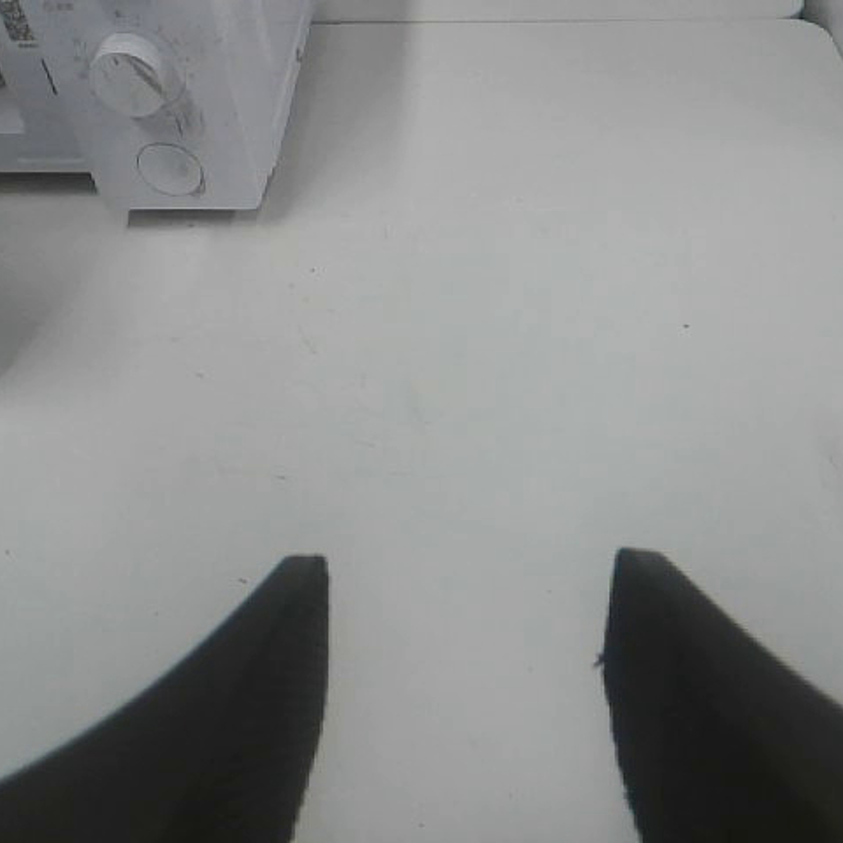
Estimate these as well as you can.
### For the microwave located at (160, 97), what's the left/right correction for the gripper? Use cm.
Approximately 14.6 cm to the left.

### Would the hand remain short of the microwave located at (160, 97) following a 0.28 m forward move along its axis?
Yes

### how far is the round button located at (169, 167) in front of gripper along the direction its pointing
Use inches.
That'd be 16.2 in.

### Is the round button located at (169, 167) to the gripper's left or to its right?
Looks like left.

